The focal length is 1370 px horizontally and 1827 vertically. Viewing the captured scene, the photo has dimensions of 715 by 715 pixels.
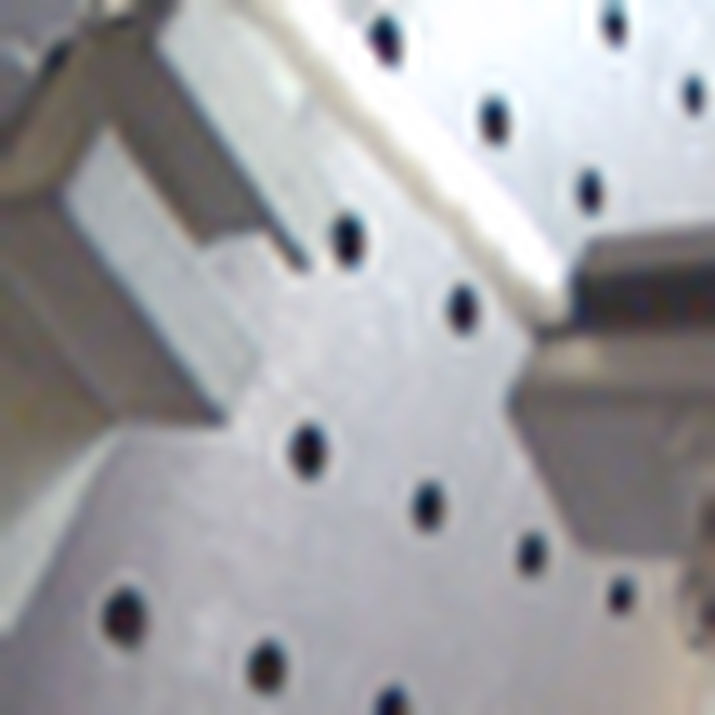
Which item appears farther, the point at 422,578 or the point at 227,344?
the point at 422,578

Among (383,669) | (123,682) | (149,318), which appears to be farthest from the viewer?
(383,669)

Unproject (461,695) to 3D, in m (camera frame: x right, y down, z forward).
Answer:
(0.017, 0.041, 0.217)

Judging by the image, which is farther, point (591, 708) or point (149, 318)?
point (591, 708)

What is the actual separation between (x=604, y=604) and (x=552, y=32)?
0.076 meters

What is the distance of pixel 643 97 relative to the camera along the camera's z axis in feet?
0.803

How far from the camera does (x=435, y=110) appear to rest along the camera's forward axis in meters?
0.213

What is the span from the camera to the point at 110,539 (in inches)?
6.98

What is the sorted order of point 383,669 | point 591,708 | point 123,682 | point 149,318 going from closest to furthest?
point 149,318 → point 123,682 → point 383,669 → point 591,708

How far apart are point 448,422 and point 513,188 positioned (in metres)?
0.032

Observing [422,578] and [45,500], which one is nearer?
[45,500]

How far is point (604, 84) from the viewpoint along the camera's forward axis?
23.8 cm

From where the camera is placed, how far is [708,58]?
0.257 meters

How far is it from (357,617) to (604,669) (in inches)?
2.26

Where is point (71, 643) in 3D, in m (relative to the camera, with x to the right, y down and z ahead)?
(-0.037, 0.028, 0.173)

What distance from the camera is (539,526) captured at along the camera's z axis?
0.228m

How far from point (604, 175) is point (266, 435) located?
7.9 centimetres

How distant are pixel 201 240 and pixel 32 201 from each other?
0.108 feet

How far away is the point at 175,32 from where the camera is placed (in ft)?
0.505

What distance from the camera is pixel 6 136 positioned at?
168 millimetres

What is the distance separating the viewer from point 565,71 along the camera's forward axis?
23.2 cm

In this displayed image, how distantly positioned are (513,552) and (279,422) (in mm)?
50

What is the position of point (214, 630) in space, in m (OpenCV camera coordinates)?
(-0.020, 0.028, 0.188)
